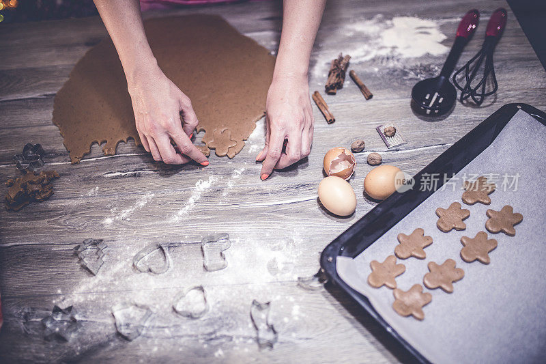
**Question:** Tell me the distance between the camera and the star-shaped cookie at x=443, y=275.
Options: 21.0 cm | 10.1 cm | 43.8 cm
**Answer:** 43.8 cm

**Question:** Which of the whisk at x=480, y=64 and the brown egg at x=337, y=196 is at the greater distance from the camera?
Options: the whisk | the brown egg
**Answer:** the whisk

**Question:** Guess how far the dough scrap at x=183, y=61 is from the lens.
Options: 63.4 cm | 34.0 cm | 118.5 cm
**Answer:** 63.4 cm

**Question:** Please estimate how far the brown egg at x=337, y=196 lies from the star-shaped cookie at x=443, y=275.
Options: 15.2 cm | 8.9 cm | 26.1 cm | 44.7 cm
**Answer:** 15.2 cm

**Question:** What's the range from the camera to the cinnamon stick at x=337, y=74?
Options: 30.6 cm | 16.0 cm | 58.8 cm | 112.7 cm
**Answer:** 58.8 cm

